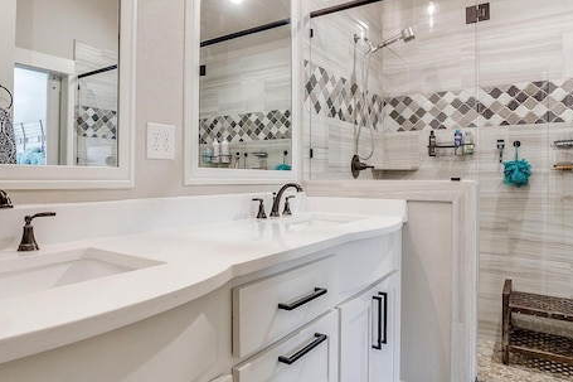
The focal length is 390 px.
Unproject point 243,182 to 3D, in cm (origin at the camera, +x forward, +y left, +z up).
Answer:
(168, 19, 4)

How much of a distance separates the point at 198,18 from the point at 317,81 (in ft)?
3.12

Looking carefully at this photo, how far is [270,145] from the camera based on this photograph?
1891mm

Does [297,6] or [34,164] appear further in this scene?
[297,6]

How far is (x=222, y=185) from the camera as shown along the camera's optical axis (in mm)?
1569

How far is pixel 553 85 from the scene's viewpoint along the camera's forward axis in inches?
101

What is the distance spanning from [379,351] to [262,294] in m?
0.84

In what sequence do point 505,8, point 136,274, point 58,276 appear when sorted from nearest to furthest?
point 136,274
point 58,276
point 505,8

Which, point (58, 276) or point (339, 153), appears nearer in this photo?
point (58, 276)

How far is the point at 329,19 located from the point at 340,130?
0.64m

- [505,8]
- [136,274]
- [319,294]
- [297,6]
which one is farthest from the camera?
[505,8]

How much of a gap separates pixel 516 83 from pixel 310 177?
161 centimetres

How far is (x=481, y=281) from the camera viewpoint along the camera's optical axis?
274 centimetres

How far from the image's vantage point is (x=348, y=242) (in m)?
1.24

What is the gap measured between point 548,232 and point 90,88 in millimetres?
2702

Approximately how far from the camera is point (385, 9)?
97.2 inches

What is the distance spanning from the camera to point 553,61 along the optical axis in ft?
8.43

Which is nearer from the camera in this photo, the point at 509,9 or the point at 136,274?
the point at 136,274

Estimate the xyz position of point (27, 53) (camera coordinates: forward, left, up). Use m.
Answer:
(0.95, 0.67, 0.35)

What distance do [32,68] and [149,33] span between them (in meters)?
0.40

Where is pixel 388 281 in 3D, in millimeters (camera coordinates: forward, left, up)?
(1570, -395, -355)

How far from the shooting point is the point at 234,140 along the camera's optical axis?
1.68 m

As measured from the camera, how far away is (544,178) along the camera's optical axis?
2.58 m
